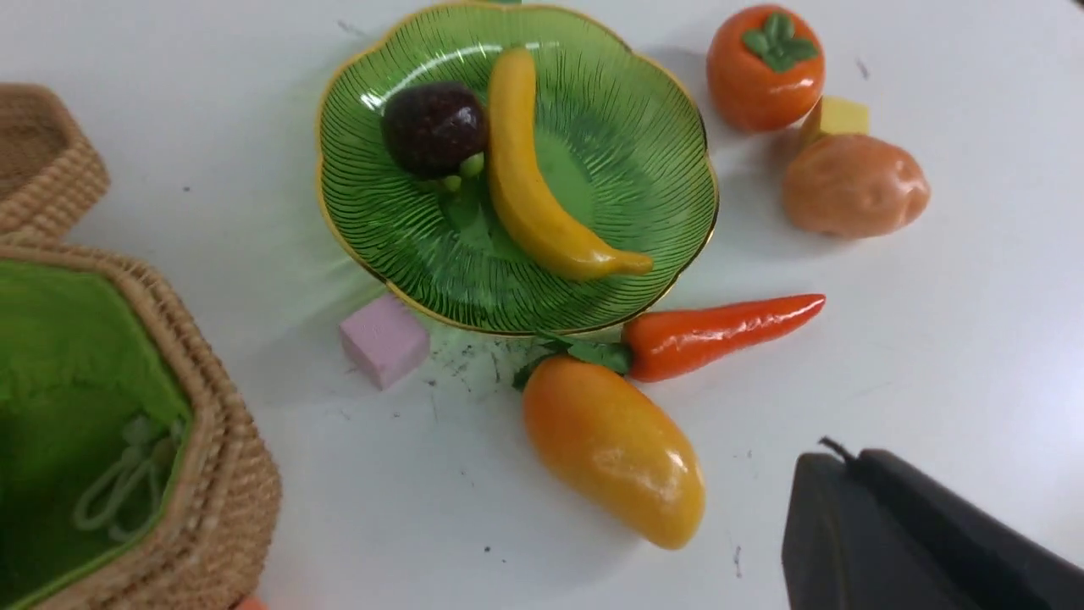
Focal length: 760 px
Identify whichever of the green plate at <619, 124> and the banana lies farther from the camera. Answer: the green plate
What is the distance between the camera and the pink cube, in inches? Round it. Answer: about 16 inches
Could you tell me whether the pink cube would fit into a gap 1 inch wide? Answer: no
